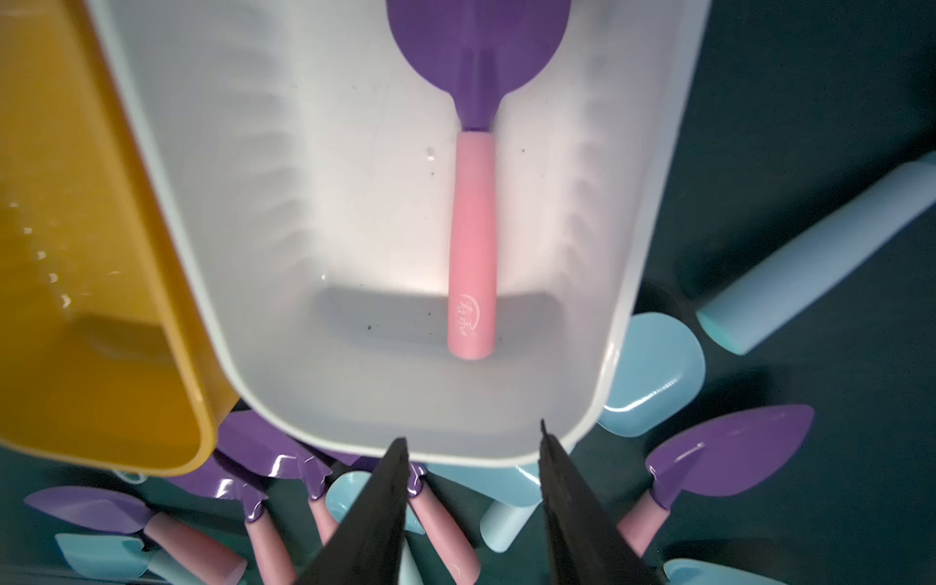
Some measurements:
Judging by the image, how wide do you think the pink handle at (473, 243) is?
[1] 0.9 inches [2] 1.4 inches
-> 1
Quick question, how long is the pink handle at (473, 243)?
[1] 5.7 inches [2] 3.9 inches
-> 2
